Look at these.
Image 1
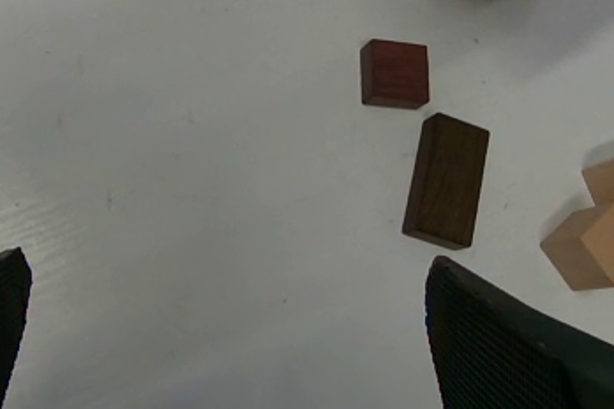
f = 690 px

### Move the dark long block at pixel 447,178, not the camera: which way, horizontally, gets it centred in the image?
left

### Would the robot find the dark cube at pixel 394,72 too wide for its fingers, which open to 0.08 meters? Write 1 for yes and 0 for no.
0

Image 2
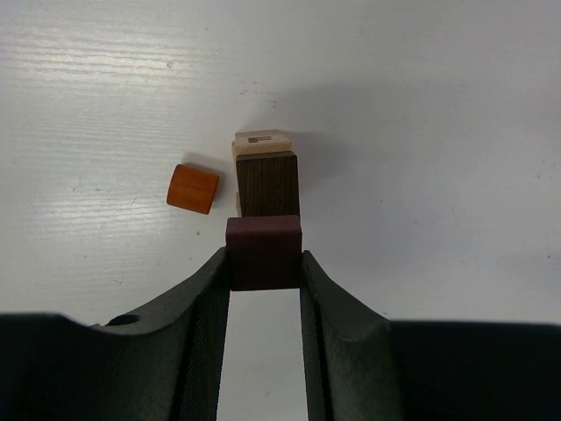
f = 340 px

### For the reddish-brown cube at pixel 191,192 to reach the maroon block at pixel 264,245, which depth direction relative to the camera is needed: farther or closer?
closer

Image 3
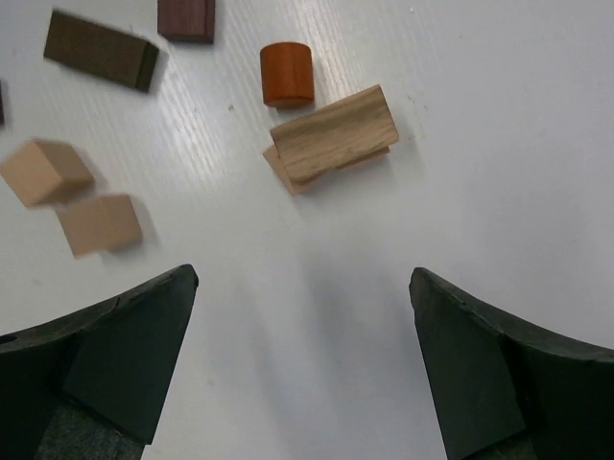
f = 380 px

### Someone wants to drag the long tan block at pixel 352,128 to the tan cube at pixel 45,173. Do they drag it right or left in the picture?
left

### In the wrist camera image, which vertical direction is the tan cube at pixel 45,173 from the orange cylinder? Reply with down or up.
down

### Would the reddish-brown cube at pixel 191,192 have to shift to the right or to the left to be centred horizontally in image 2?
right

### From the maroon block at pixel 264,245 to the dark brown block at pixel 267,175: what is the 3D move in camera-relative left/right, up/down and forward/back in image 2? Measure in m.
right: 0.000 meters; up: 0.030 meters; forward: 0.036 meters

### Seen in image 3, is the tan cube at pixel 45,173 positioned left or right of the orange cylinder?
left

